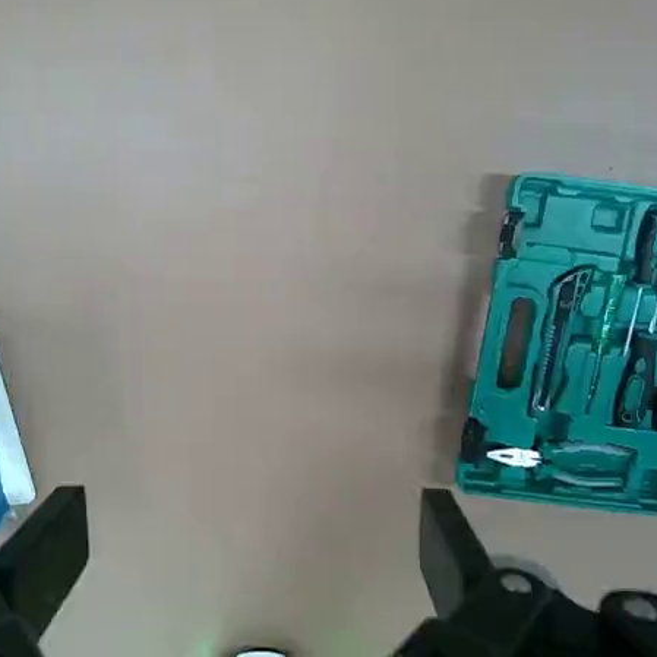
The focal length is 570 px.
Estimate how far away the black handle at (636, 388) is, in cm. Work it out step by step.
True size ≈ 10.6 cm
Edges: (626, 426), (651, 333)
Size in pixels = √((651 - 626)² + (426 - 333)²) = 96 px
Depth = focal length × true size / size in pixels = 570 × 10.6 / 96 = 62.9 cm
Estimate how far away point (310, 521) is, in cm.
68.5
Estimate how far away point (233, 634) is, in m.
0.721
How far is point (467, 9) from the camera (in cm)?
56.5
